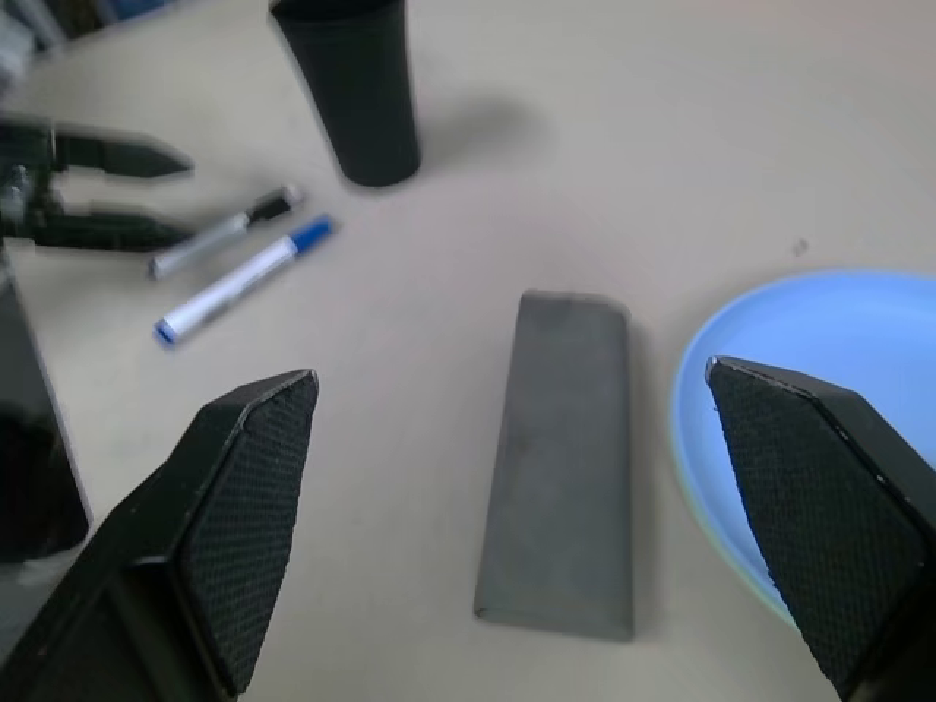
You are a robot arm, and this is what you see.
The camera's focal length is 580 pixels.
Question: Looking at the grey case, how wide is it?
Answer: The grey case: about 55 millimeters.

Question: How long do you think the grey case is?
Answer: Approximately 153 millimeters.

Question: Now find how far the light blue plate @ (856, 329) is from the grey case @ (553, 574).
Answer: I get 188 millimeters.

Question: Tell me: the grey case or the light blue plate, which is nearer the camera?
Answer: The grey case is nearer.

